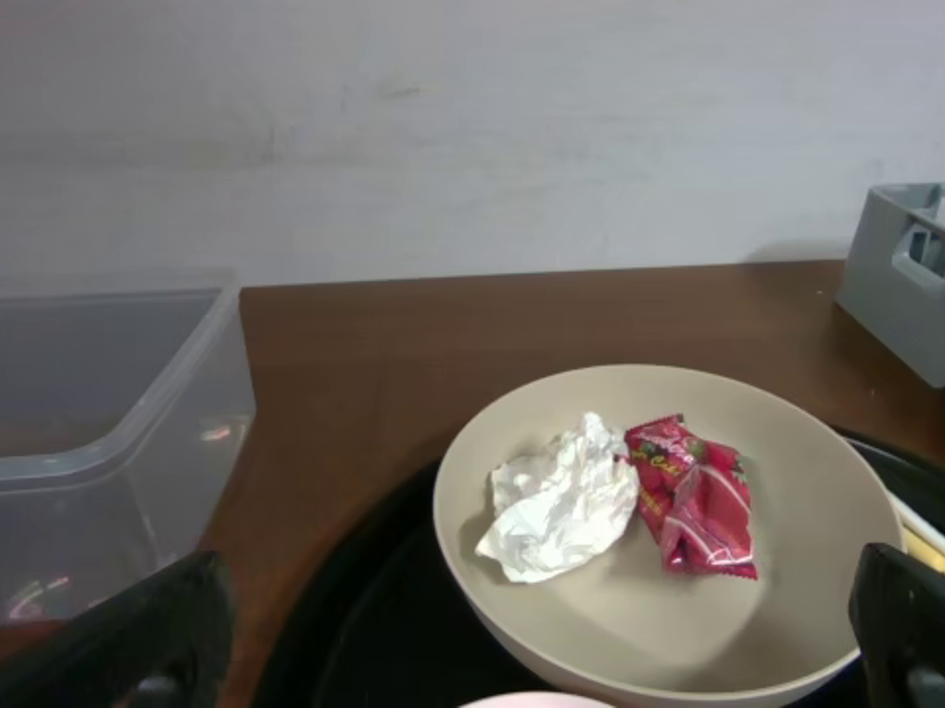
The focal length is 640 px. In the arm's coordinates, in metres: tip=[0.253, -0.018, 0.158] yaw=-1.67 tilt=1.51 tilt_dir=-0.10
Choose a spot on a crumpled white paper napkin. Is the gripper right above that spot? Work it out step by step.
Crumpled white paper napkin: at (556, 504)
Going straight down, the gripper lands: below the picture
Gap right in the picture ≈ 0.004 m
Gap up in the picture ≈ 0.147 m
Picture right, in the arm's axes = (cos(yaw), sin(yaw)) = (cos(-1.67), sin(-1.67)) = (-0.099, -0.995)
Picture up, in the arm's axes = (-sin(yaw), cos(yaw)) = (0.995, -0.099)
Move = gap right × picture right + gap up × picture up = 0.004 × (-0.099, -0.995) + 0.147 × (0.995, -0.099) = (0.146, -0.019) m
New position = tip + move = (0.253, -0.018) + (0.146, -0.019) = (0.399, -0.037) m
Distance to move = √(0.146² + (-0.019)²) = 0.147 m
Lined up (within 0.02 m)? 0.147 ≥ 0.02, so no
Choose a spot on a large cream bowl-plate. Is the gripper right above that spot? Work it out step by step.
Large cream bowl-plate: at (806, 589)
Going straight down, the gripper lands: below the picture
Gap right in the picture ≈ 0.116 m
Gap up in the picture ≈ 0.128 m
Picture right, in the arm's axes = (cos(yaw), sin(yaw)) = (cos(-1.67), sin(-1.67)) = (-0.099, -0.995)
Picture up, in the arm's axes = (-sin(yaw), cos(yaw)) = (0.995, -0.099)
Move = gap right × picture right + gap up × picture up = 0.116 × (-0.099, -0.995) + 0.128 × (0.995, -0.099) = (0.116, -0.128) m
New position = tip + move = (0.253, -0.018) + (0.116, -0.128) = (0.369, -0.146) m
Distance to move = √(0.116² + (-0.128)²) = 0.173 m
Lined up (within 0.02 m)? 0.173 ≥ 0.02, so no
